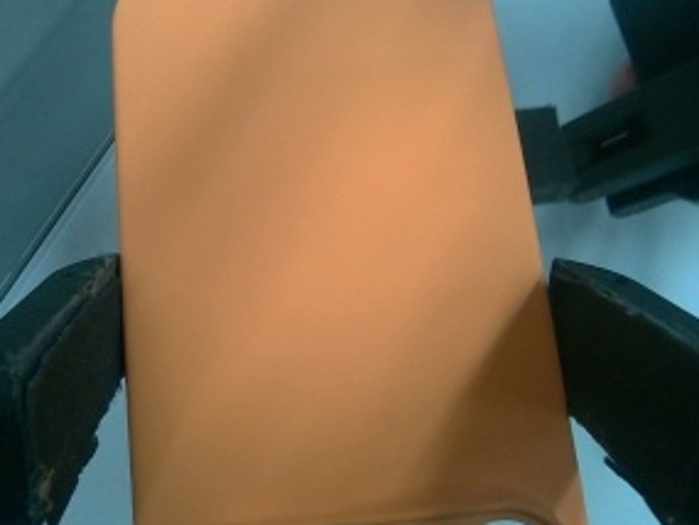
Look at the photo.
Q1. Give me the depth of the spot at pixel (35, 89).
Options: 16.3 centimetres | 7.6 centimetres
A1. 16.3 centimetres

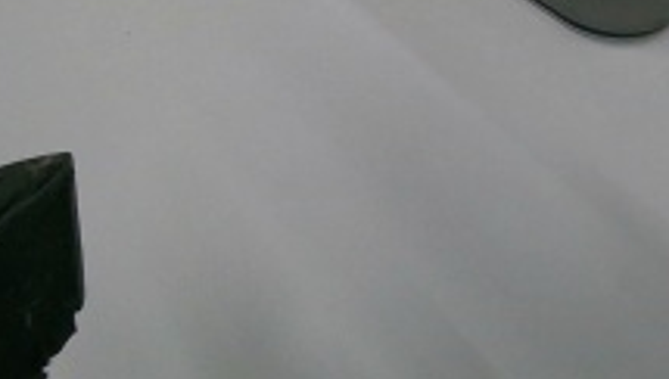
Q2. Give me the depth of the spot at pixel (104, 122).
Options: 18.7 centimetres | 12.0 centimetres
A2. 18.7 centimetres

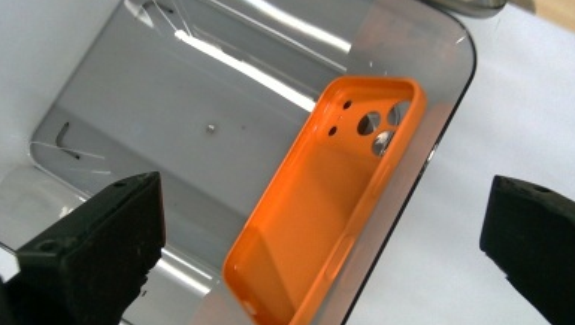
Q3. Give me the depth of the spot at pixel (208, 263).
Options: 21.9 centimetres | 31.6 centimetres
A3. 21.9 centimetres

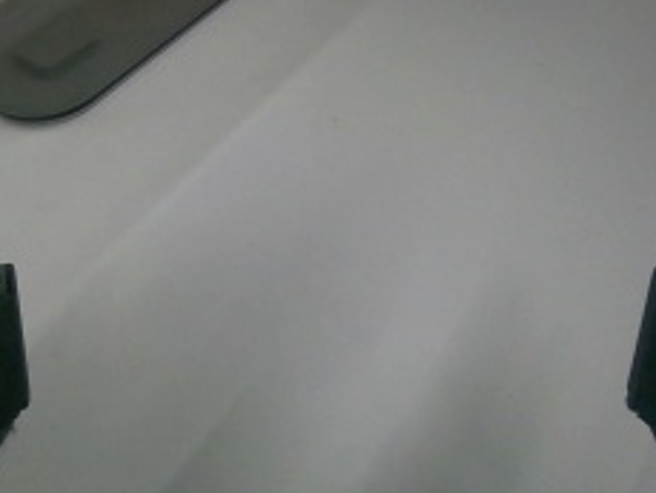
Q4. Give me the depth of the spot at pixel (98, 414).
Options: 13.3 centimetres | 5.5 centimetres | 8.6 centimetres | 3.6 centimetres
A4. 13.3 centimetres

